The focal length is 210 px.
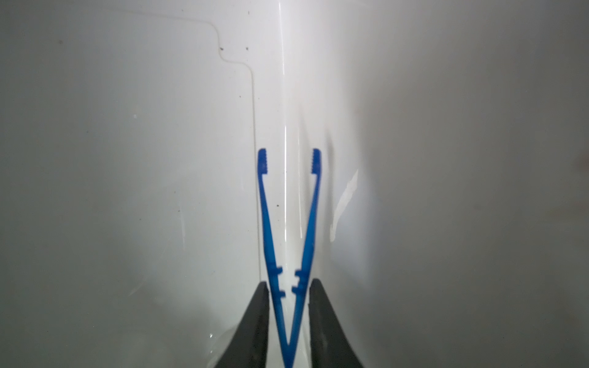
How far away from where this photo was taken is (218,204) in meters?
0.138

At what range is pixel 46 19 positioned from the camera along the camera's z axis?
0.103m

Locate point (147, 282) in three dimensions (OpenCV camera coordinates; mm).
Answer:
(-89, 64, 132)

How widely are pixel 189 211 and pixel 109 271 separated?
57 mm

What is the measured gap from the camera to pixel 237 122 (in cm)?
13.4

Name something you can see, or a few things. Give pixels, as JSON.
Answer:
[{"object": "blue tweezers", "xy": [276, 270]}]

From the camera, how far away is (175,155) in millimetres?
127

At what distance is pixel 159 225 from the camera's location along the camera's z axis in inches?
5.11

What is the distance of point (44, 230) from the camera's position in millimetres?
114

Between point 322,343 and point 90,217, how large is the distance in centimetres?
13.9

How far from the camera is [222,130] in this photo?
0.132 m

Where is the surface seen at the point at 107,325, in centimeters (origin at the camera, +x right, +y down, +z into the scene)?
(-11.2, 8.8, 12.9)

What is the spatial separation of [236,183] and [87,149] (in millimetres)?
83

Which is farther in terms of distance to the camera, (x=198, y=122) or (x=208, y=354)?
(x=208, y=354)

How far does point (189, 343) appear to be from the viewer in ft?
0.482

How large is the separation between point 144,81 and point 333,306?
0.207m

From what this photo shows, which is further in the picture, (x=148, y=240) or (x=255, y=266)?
(x=255, y=266)

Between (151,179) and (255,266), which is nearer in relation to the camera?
(151,179)
